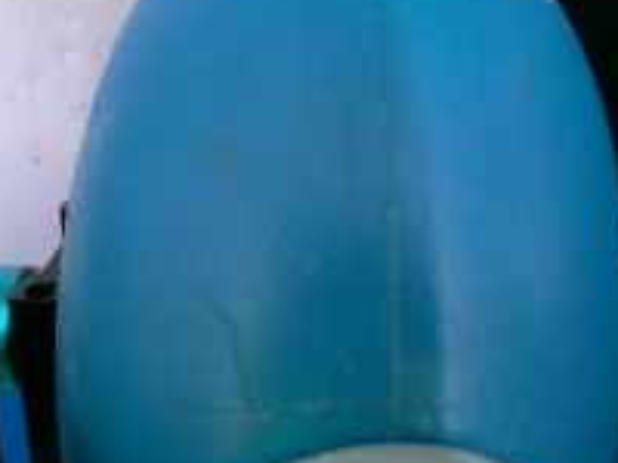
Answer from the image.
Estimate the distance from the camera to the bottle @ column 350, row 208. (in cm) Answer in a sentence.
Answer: The picture puts the bottle @ column 350, row 208 at a depth of 6.5 cm.
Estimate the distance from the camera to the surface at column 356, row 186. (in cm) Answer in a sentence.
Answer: The picture puts the surface at column 356, row 186 at a depth of 6.5 cm.
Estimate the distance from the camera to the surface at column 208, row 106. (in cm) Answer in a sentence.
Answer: The picture puts the surface at column 208, row 106 at a depth of 6.8 cm.
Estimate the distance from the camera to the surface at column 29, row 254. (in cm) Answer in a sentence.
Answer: The picture puts the surface at column 29, row 254 at a depth of 32.4 cm.
